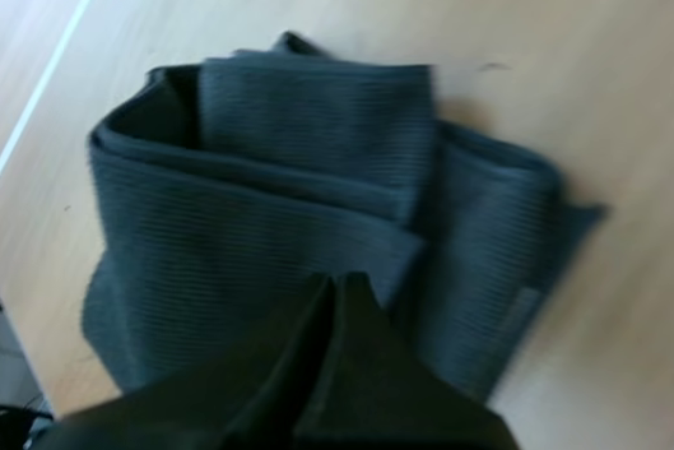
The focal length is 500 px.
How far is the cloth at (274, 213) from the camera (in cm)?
18.6
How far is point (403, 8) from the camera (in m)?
0.248
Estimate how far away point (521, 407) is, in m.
0.184
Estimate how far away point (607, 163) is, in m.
0.188
